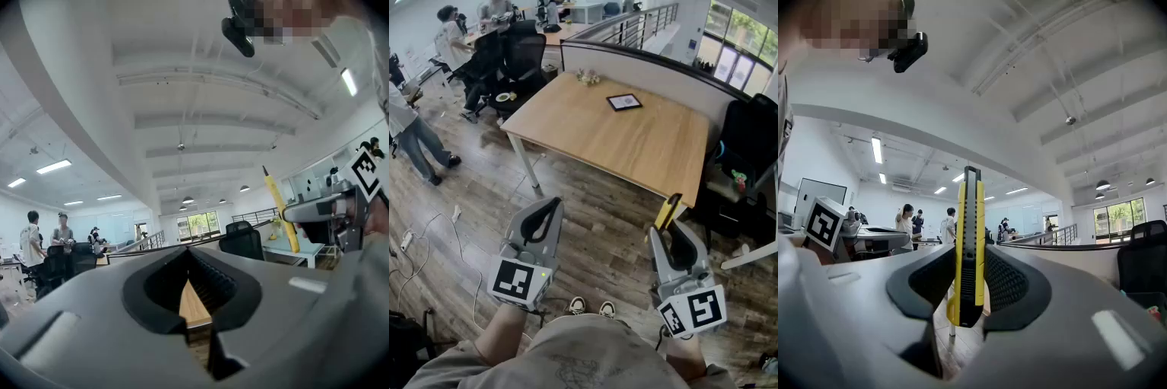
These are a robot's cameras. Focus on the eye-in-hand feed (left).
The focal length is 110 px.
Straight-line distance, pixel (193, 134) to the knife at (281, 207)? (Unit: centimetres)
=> 370.3 centimetres.
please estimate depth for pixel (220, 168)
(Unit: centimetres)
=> 581.2 centimetres.
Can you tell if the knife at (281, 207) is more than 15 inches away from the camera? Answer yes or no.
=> No.
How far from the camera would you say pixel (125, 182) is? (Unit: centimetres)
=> 197.9 centimetres.
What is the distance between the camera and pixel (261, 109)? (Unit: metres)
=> 2.612 metres.
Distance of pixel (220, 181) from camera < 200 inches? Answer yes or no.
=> No.
